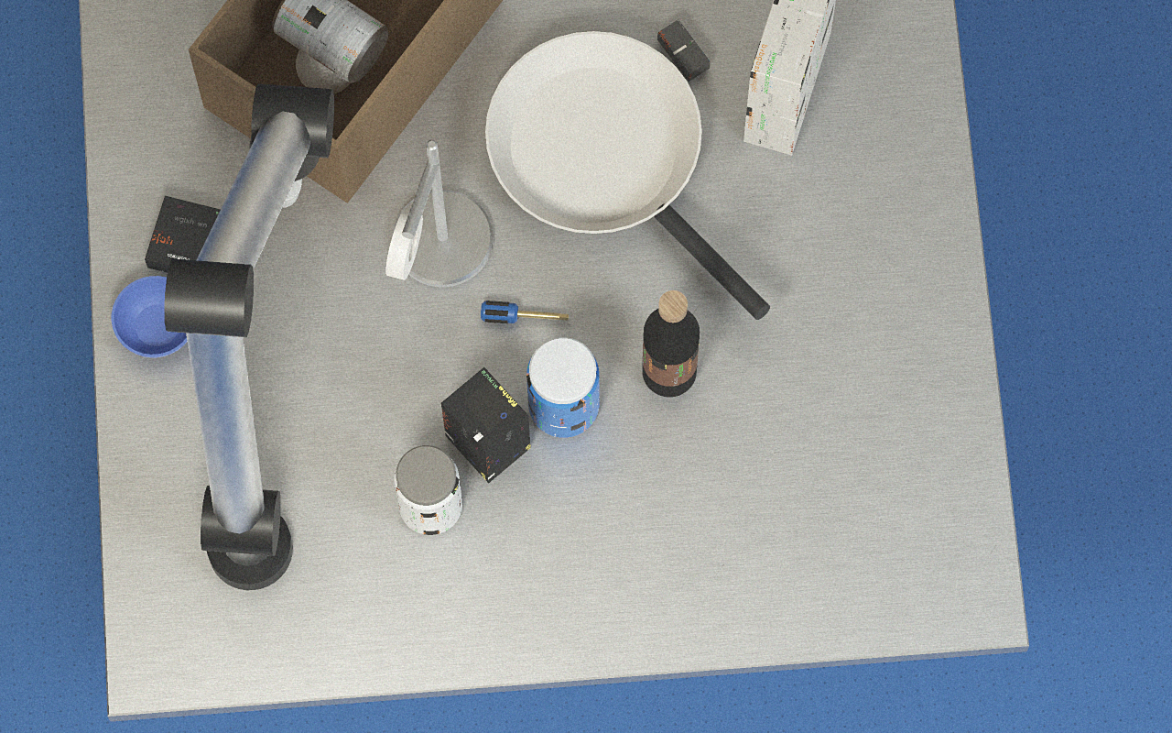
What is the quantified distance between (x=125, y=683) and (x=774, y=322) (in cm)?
80.9

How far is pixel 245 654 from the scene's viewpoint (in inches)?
161.41

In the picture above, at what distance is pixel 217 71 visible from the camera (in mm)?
4129

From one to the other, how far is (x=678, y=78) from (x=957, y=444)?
1.685 ft

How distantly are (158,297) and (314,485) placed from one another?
10.87 inches

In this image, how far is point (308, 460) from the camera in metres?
4.166

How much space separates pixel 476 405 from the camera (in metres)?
4.054

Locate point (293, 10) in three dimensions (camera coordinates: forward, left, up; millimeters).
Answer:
(4176, 320, 389)

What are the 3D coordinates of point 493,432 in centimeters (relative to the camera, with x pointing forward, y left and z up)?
(404.5, 9.8, -7.0)

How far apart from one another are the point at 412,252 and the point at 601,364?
27.9 cm

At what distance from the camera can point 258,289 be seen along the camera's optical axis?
166.37 inches

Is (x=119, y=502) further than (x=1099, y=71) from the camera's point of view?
No

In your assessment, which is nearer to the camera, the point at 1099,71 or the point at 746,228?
the point at 746,228

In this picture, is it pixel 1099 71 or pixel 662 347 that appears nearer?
pixel 662 347

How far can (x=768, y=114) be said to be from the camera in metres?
4.176

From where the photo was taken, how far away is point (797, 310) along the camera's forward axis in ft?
13.832

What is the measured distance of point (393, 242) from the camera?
399.5 cm
